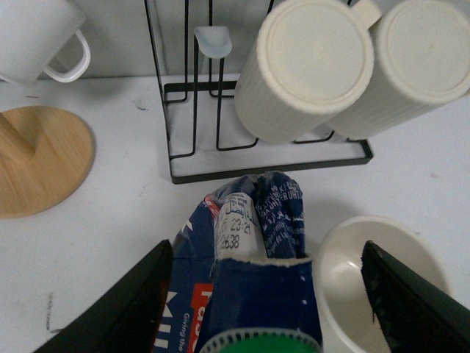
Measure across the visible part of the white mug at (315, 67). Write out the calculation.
Physical size ~ 7.4 cm
Edges: (251, 51), (368, 81)
Size in pixels = sqrt((368 - 251)**2 + (81 - 51)**2) = 121 px
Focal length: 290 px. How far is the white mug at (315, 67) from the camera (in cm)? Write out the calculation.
Depth = focal length * physical size / size in pixels = 290 * 7.4 / 121 = 17.7 cm
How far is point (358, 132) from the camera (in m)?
0.255
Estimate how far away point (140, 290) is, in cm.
7.4
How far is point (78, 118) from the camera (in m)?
0.307
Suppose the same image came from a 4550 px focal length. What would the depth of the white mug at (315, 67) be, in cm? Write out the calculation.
Depth = focal length * physical size / size in pixels = 4550 * 7.4 / 121 = 278.3 cm
